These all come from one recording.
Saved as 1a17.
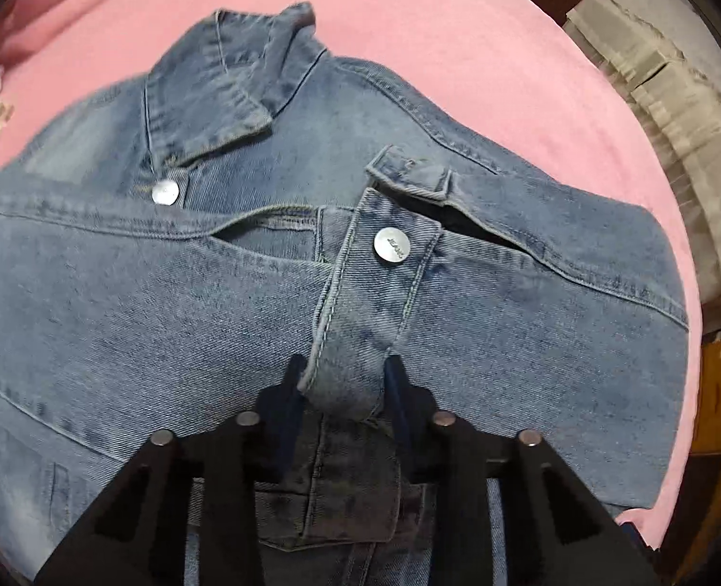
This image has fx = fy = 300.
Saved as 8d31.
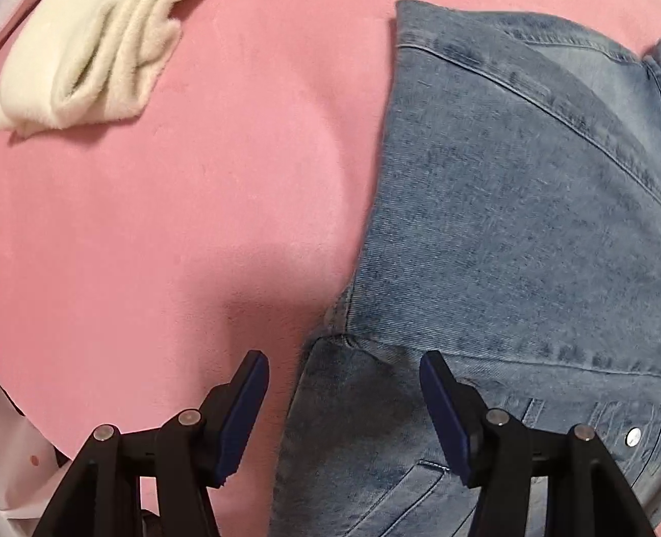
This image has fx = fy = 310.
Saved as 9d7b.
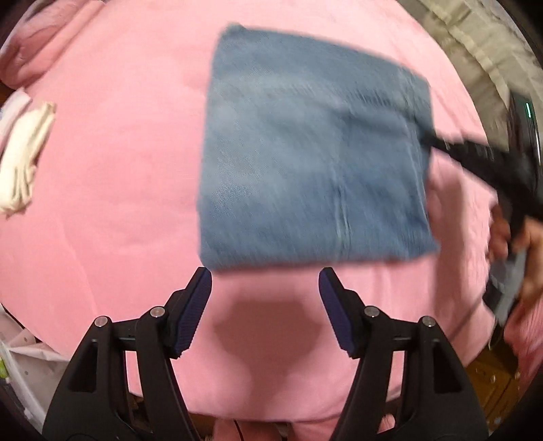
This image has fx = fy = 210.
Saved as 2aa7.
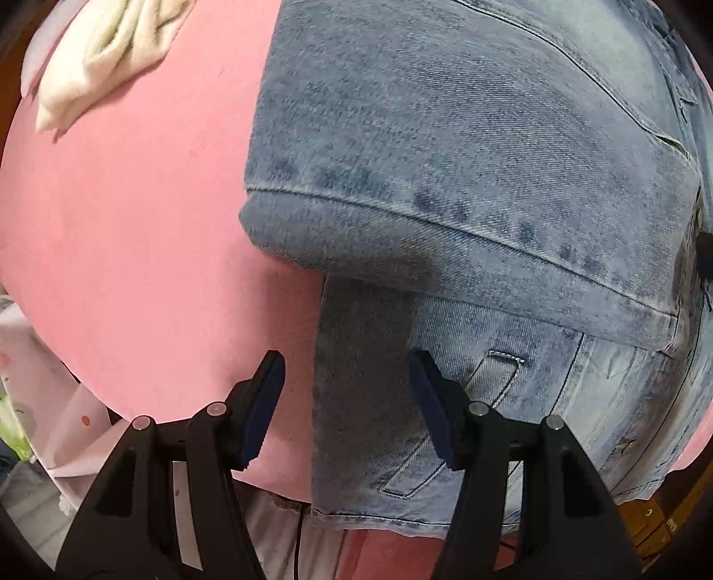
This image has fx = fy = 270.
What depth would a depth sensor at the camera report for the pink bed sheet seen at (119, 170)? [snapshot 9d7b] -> Around 27.1 cm
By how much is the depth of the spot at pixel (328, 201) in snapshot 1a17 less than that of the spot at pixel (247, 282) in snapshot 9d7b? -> 9.2 cm
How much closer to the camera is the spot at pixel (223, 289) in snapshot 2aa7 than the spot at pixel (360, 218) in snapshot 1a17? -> 2.6 cm
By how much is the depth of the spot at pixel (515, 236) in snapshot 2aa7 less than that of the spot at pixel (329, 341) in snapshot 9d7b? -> 13.2 cm
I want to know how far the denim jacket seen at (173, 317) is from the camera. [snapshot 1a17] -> Around 13.7 cm
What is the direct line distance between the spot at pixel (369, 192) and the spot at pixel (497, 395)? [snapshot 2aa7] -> Around 12.7 cm
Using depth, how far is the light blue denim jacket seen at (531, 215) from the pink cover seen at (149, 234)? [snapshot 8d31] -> Around 23.1 cm
